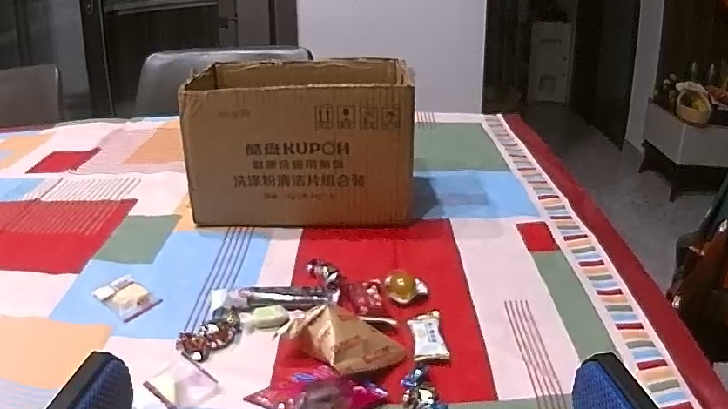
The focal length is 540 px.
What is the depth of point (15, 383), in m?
0.340
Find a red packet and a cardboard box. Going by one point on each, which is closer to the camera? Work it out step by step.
Red packet: at (318, 398), depth ≈ 32.1 cm
Cardboard box: at (297, 149), depth ≈ 52.6 cm
Compare the depths: 32.1 < 52.6
Closer: red packet
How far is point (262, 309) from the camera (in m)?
0.424
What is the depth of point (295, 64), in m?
0.632
